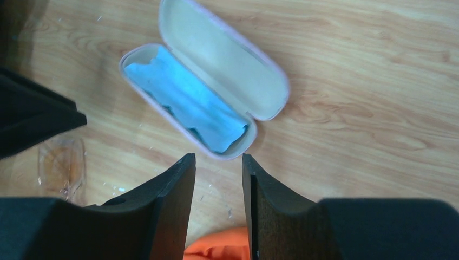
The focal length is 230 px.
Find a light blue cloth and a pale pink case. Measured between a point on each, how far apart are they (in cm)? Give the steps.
Light blue cloth: pixel (198, 108), depth ≈ 24.2 cm
Pale pink case: pixel (236, 70), depth ≈ 24.0 cm
Offset in the image plane ≈ 5.6 cm
Depth offset = 24.2 − 24.0 = 0.2 cm
Distance = √(offset in the image plane² + depth offset²) = √(5.6² + 0.2²) = 5.6 cm
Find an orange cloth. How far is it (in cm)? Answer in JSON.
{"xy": [223, 246], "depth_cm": 22.1}
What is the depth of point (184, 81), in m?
0.25
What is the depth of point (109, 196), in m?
0.29
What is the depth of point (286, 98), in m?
0.22
